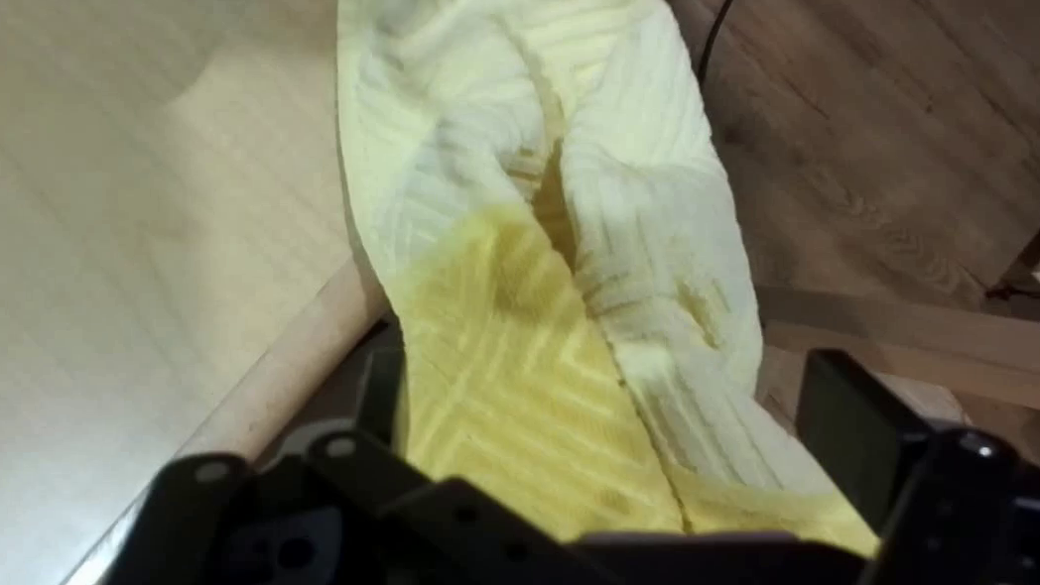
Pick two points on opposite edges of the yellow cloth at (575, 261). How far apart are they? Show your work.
Physical span ≈ 14.0 cm
Opposite edges: (403, 328), (732, 202)
Span in pixels = √((732 − 403)² + (328 − 202)²) = 352 px
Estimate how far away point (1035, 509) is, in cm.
11.1
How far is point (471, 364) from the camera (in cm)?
24.7
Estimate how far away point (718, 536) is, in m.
0.099
